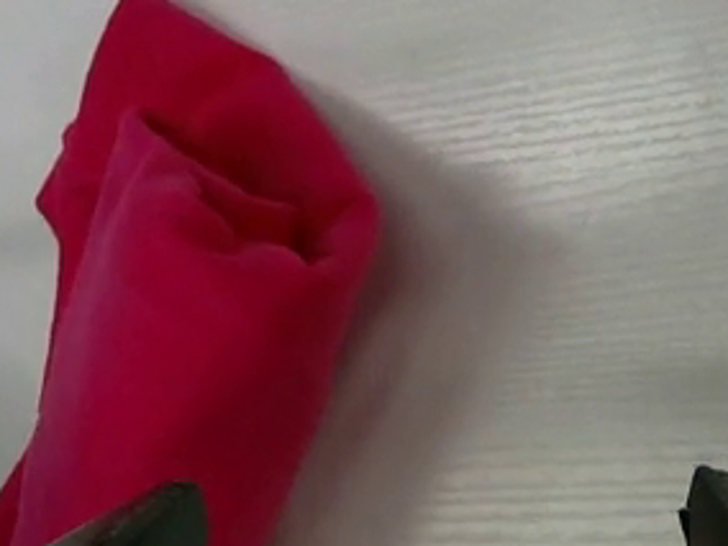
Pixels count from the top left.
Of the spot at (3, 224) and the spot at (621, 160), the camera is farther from the spot at (3, 224).
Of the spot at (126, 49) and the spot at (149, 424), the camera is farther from the spot at (126, 49).
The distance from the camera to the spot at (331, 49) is 10.9 inches.
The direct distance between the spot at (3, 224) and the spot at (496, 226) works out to 6.9 inches.
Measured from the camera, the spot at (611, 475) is 9.8 inches away.
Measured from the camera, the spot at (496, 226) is 10.1 inches away.
